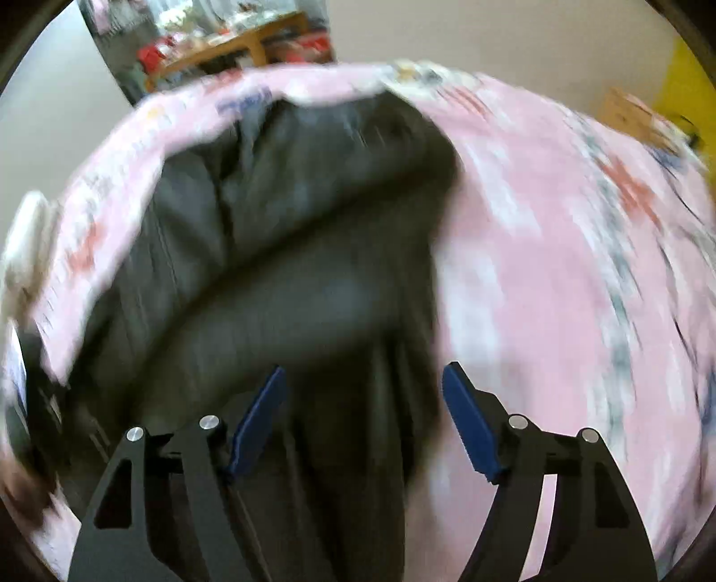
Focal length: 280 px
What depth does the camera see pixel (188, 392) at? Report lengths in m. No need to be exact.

0.21 m

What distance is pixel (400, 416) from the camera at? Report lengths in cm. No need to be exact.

19 cm

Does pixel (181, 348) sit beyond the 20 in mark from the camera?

No

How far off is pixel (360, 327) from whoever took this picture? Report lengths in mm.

204 mm

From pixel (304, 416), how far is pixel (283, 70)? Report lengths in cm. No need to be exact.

66 cm

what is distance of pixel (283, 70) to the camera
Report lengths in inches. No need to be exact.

18 in

